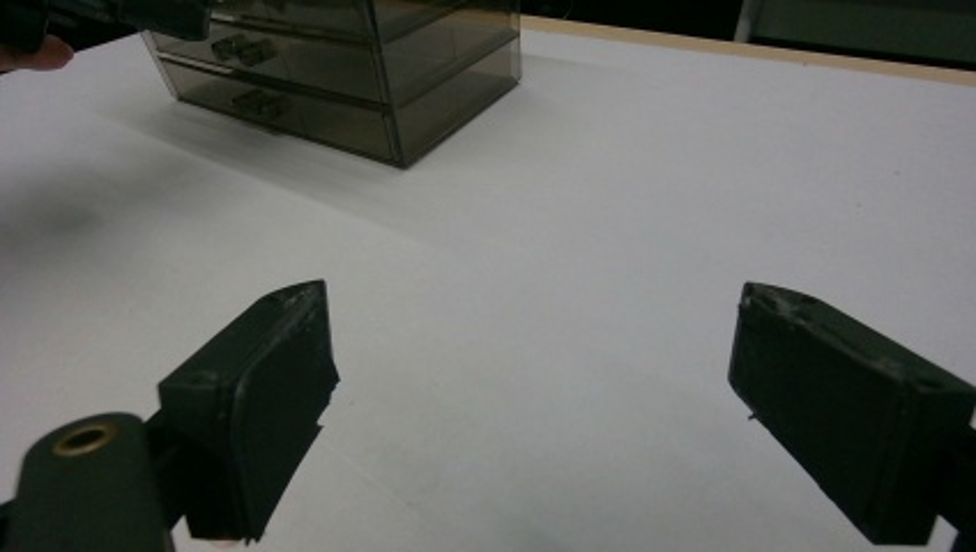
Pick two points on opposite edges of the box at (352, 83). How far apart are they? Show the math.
Physical size ~ 26.1 cm
Edge pixels: (166, 83), (516, 83)
Apparent size = 516 - 166 = 350 px
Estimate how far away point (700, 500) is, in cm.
14.2
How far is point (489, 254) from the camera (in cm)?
22.5
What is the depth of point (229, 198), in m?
0.275
